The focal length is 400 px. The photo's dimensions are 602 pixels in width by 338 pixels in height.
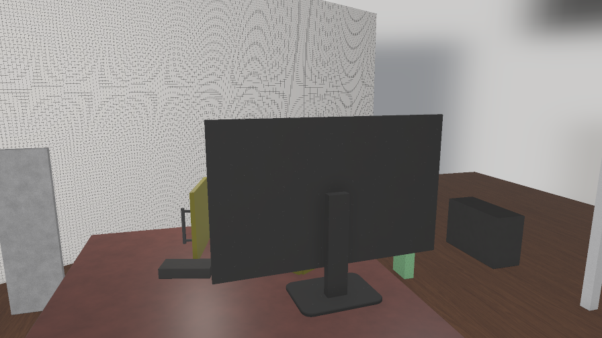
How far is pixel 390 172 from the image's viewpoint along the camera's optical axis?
3.417ft

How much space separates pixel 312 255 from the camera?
1010 mm

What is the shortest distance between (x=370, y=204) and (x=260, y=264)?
32.0cm

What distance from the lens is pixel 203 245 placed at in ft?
4.392

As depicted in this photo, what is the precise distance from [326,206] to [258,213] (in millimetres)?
169

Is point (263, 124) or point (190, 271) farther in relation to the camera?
point (190, 271)

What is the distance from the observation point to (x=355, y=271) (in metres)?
1.186

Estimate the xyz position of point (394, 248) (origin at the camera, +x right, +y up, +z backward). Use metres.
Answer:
(0.254, -0.217, -1.090)

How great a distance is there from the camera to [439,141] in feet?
3.525

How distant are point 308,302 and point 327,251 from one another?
137 mm

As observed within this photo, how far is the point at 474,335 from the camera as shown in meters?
2.308

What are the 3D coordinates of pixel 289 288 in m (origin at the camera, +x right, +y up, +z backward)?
(-0.031, -0.319, -1.070)

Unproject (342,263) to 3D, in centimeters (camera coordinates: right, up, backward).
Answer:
(10.5, -23.9, -101.2)

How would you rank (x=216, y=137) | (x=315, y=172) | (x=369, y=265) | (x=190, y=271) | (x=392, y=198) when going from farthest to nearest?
(x=369, y=265)
(x=190, y=271)
(x=392, y=198)
(x=315, y=172)
(x=216, y=137)

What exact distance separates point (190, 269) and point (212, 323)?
0.251 meters

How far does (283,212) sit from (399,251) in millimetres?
360

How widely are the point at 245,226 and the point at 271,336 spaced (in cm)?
24.9

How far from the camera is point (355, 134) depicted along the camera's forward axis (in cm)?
98.8

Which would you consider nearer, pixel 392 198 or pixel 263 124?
pixel 263 124

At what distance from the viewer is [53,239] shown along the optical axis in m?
2.502

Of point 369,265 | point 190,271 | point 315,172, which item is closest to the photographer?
point 315,172

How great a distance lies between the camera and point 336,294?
3.361ft
